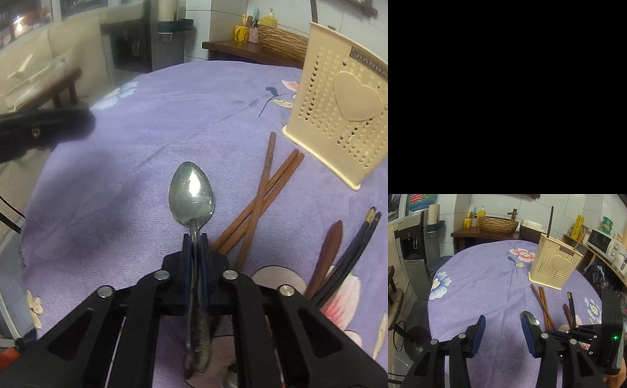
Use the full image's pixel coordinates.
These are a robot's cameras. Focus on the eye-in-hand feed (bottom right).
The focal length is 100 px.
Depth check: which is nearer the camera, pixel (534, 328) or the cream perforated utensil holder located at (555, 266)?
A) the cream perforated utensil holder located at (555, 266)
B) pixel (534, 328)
B)
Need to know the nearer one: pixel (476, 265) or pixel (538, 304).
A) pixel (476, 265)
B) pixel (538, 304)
B)
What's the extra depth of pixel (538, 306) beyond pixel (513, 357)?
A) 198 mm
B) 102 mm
B)
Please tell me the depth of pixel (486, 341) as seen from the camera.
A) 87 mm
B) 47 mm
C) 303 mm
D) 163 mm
D)
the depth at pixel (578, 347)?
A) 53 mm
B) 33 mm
A)
